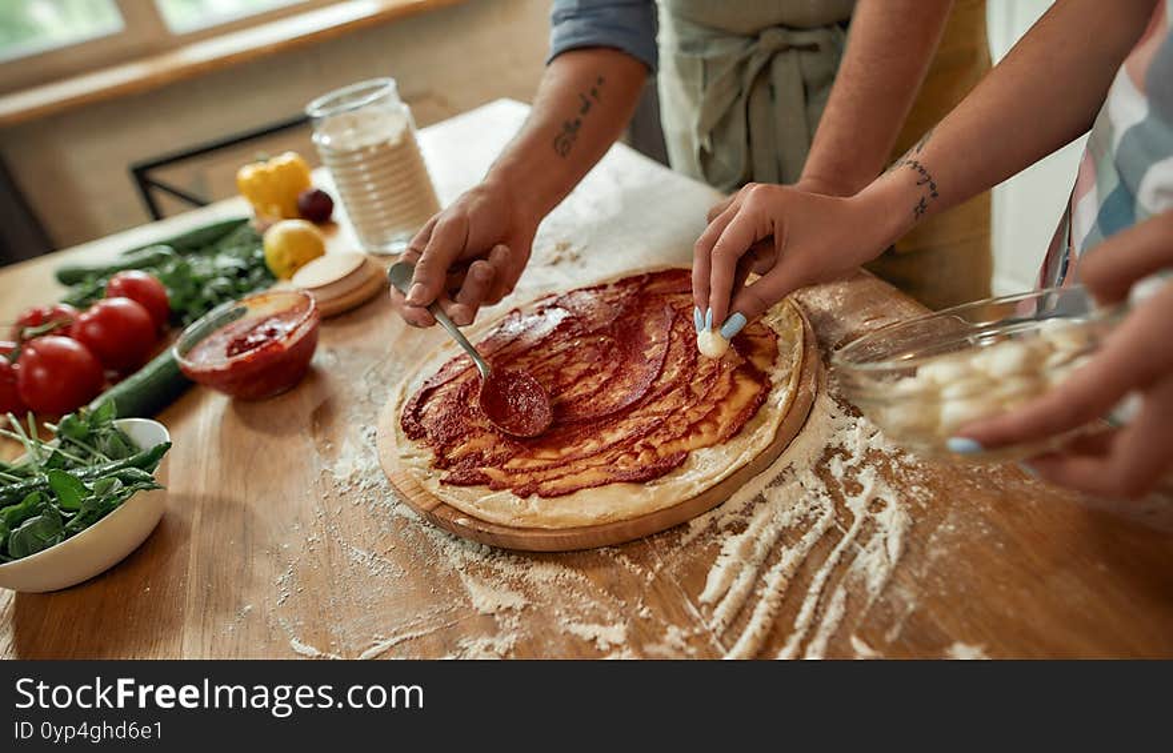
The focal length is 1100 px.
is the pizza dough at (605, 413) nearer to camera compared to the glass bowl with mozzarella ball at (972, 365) No.
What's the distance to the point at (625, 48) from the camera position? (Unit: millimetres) 1038 mm.
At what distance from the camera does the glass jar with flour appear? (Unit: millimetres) 1120 mm.
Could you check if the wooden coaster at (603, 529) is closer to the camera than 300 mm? No.
